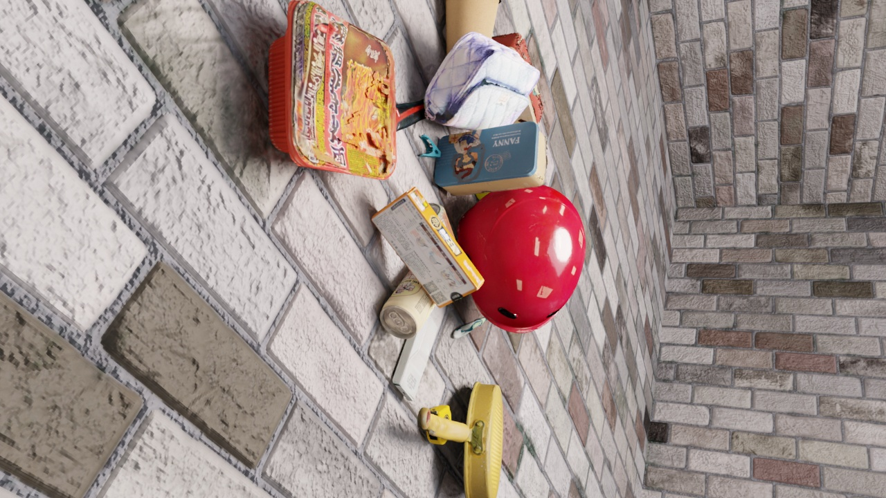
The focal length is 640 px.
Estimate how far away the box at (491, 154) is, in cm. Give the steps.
Edges: (421, 154), (544, 137)
Real size across the view ≈ 18.7 cm
Apparent size = √((544 - 421)² + (154 - 137)²) = 124 px
Depth = focal length × real size / apparent size = 640 × 18.7 / 124 = 96.5 cm
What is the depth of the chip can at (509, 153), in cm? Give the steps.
Edges: (478, 161), (547, 161)
Real size across the view ≈ 12.6 cm
Apparent size = 547 - 478 = 69 px
Depth = focal length × real size / apparent size = 640 × 12.6 / 69 = 116.9 cm
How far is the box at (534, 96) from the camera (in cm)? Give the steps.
Edges: (509, 33), (536, 122)
Real size across the view ≈ 16.2 cm
Apparent size = √((536 - 509)² + (122 - 33)²) = 93 px
Depth = focal length × real size / apparent size = 640 × 16.2 / 93 = 111.5 cm
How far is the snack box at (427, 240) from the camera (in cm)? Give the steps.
Edges: (393, 201), (465, 296)
Real size across the view ≈ 15.5 cm
Apparent size = √((465 - 393)² + (296 - 201)²) = 119 px
Depth = focal length × real size / apparent size = 640 × 15.5 / 119 = 83.4 cm
